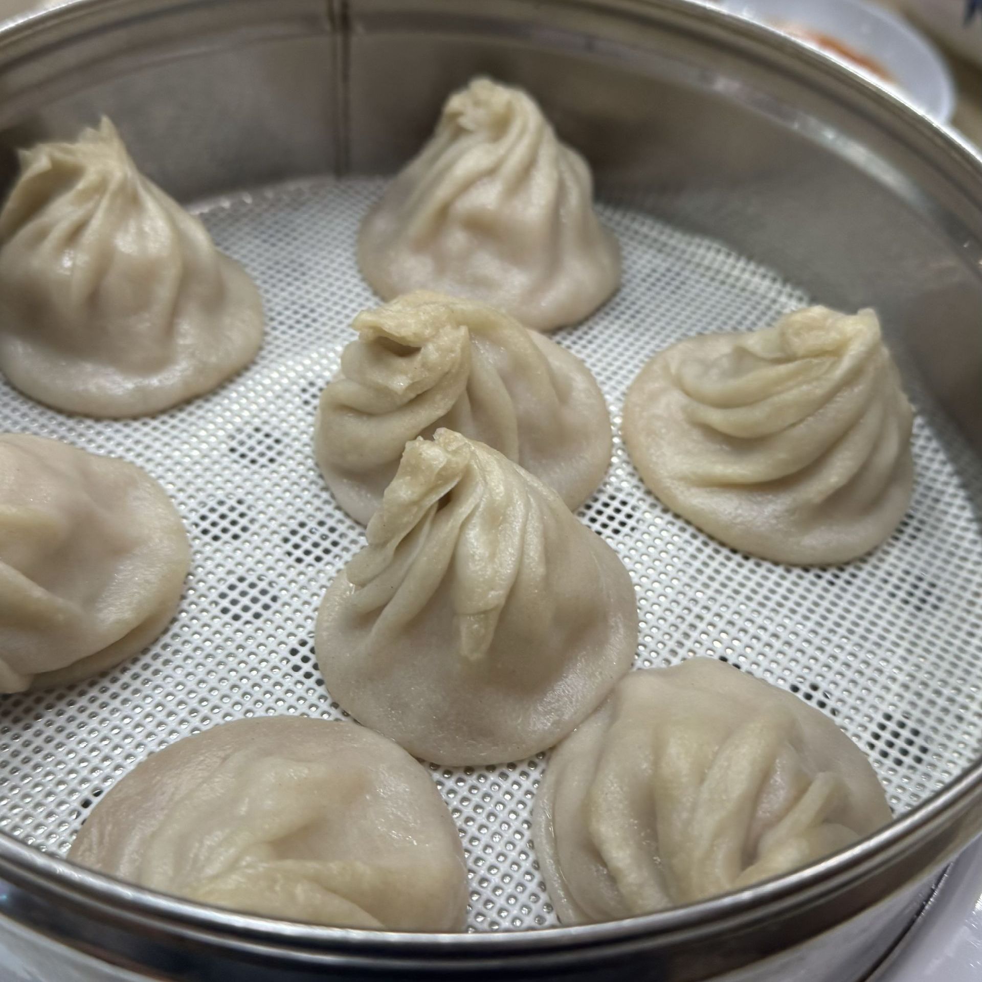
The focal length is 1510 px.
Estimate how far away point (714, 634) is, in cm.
26.5
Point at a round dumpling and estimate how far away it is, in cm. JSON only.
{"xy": [287, 828], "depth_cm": 21.5}
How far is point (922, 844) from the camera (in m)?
0.202
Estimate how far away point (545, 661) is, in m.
0.244
